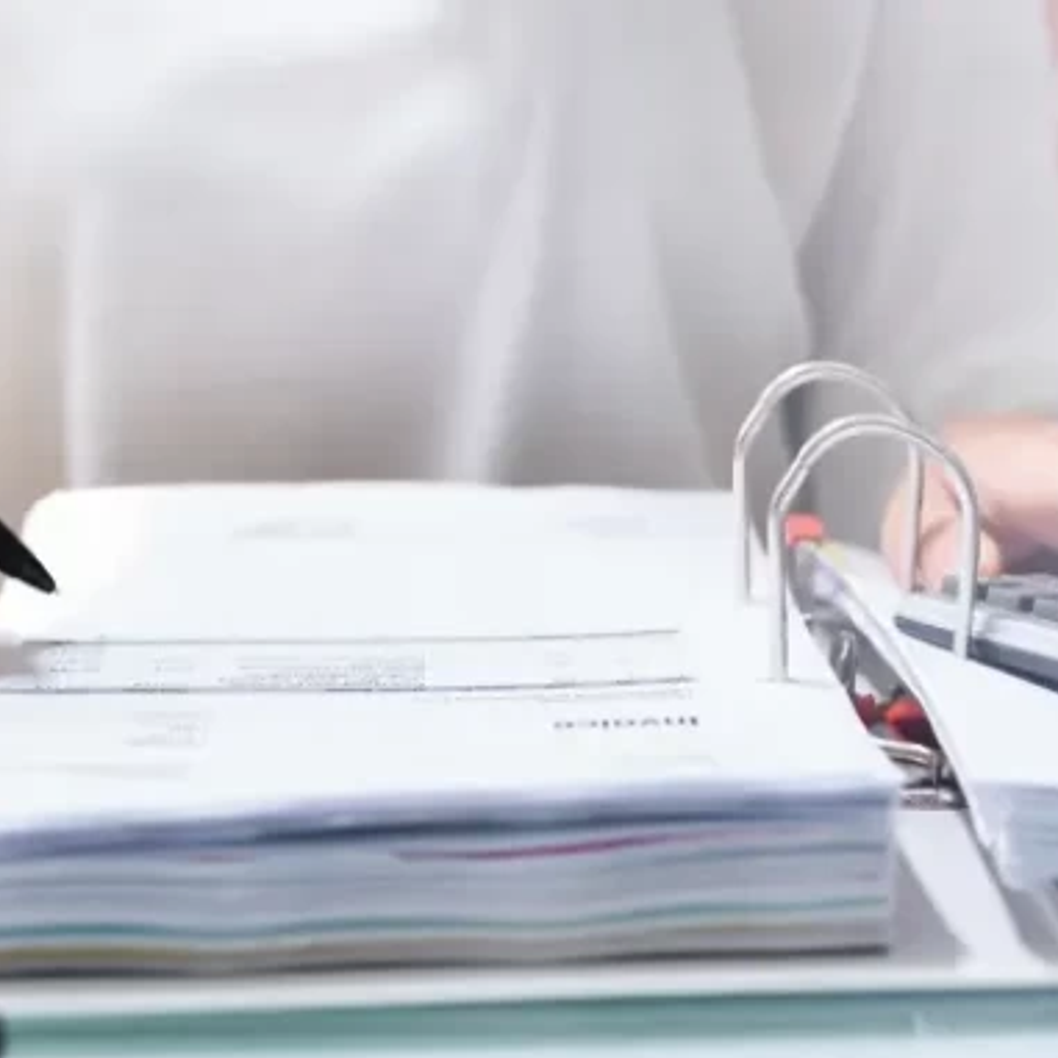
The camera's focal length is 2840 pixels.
- Give the depth of the metal binder ring at (812, 462) relative to the camera. Give it in centimeters.
= 68.5
- Which is nearer to us in this shot, the point at (715, 1037) or the point at (651, 229)?
= point at (715, 1037)
- How far back from the lens is the document at (384, 737)? Give it in centimeters.
= 60.8
